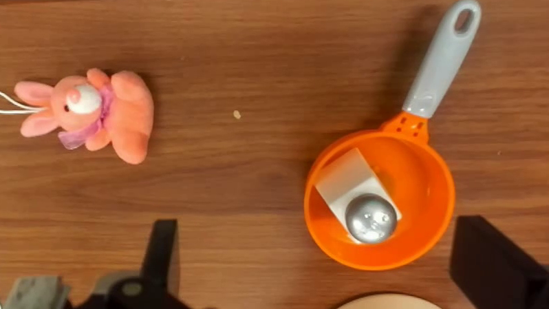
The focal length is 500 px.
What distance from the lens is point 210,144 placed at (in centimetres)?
31.9

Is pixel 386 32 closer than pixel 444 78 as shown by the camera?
No

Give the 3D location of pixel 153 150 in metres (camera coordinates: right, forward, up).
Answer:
(-0.078, 0.319, 0.003)

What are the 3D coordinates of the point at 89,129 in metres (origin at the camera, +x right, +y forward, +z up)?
(-0.107, 0.284, 0.015)

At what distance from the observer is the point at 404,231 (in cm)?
33.1

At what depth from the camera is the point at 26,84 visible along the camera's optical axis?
293 millimetres

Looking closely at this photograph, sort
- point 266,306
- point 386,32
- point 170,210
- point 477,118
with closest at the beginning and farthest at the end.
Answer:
point 386,32 → point 477,118 → point 170,210 → point 266,306

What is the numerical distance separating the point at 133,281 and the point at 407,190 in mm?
246

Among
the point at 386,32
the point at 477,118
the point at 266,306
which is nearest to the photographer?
the point at 386,32

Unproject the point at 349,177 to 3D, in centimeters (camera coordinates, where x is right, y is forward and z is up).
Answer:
(4.0, 27.7, -1.3)

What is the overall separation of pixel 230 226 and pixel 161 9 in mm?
148

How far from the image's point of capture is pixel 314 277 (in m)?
0.364

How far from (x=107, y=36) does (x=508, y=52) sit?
0.228 meters

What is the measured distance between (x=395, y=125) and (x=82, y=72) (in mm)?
185

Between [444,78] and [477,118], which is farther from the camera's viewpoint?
[477,118]

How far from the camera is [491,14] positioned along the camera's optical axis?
29.3 cm

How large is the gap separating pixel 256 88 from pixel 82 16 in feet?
0.353

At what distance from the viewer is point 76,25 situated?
0.935 ft

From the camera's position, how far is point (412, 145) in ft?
0.985

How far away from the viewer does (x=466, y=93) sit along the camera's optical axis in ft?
1.018

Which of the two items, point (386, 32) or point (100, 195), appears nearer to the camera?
point (386, 32)

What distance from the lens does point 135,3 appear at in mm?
282

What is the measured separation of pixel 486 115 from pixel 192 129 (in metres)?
0.177
